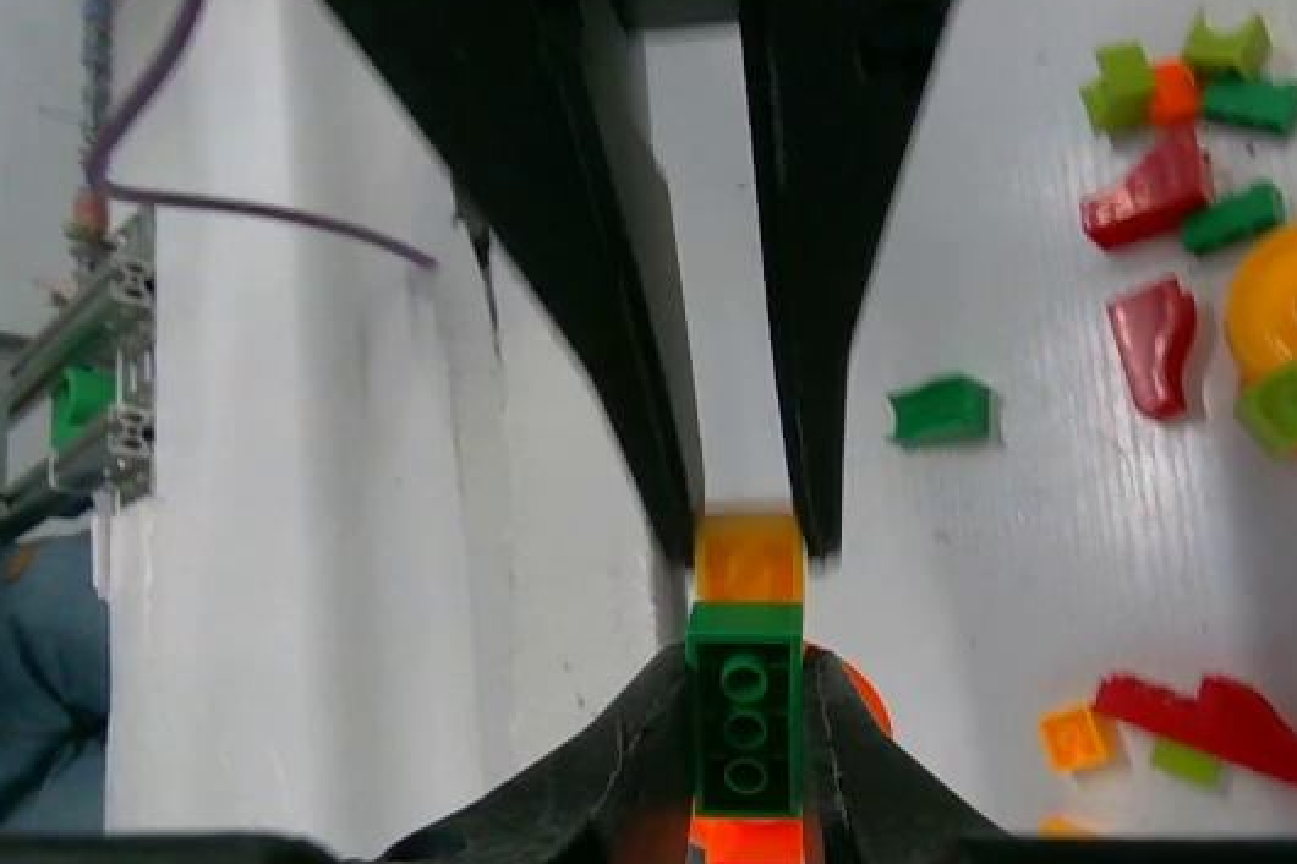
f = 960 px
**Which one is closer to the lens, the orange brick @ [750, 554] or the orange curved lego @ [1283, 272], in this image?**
The orange brick is nearer.

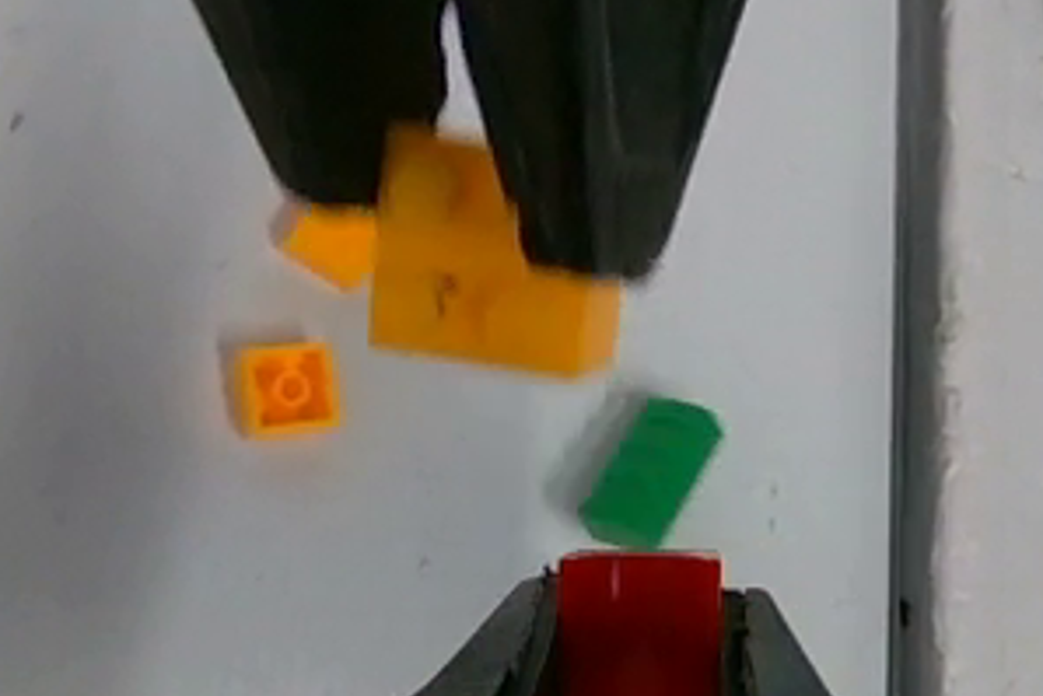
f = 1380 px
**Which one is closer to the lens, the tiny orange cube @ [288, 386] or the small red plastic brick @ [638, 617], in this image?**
The small red plastic brick is nearer.

